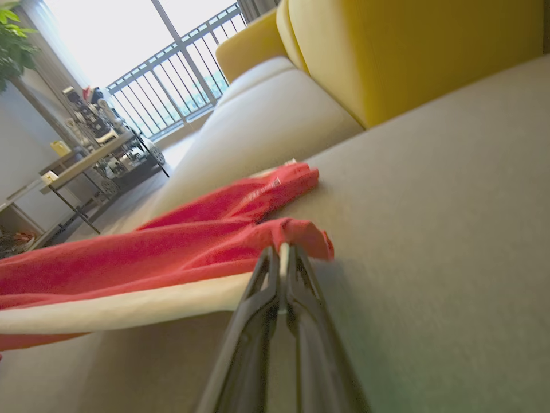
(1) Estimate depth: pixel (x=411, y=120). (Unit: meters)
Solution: Approx. 0.350 m
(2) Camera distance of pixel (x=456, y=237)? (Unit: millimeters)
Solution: Approx. 181 mm
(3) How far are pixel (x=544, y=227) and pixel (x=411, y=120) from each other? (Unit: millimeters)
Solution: Approx. 226 mm
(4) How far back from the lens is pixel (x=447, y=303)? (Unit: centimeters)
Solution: Approx. 15.3 cm
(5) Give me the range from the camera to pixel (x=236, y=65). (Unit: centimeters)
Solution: Approx. 234.1 cm
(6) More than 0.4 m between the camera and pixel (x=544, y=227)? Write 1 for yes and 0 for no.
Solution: 0
